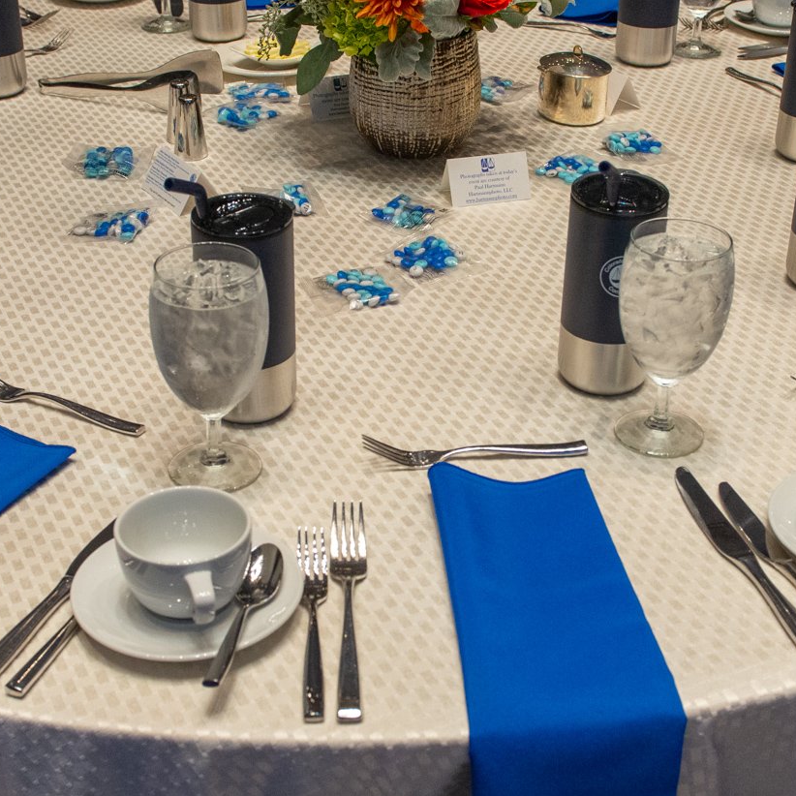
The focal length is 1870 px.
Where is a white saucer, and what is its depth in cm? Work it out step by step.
Location: (162, 631)
Edges: (76, 614), (298, 605)
Size in the image = √((298 - 76)² + (614 - 605)²) = 222 px
Real size ≈ 14.0 cm
Depth = focal length × real size / size in the image = 1870 × 14.0 / 222 = 117.9 cm
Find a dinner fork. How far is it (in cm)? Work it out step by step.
Location: (460, 450)
Edges: (360, 443), (589, 450)
Size in the image = √((589 - 360)² + (450 - 443)²) = 229 px
Real size ≈ 16.5 cm
Depth = focal length × real size / size in the image = 1870 × 16.5 / 229 = 134.7 cm
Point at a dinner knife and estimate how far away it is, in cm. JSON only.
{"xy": [752, 570], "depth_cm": 123.4}
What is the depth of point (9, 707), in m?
1.14
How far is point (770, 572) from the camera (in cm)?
124.2
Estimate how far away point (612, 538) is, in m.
1.27
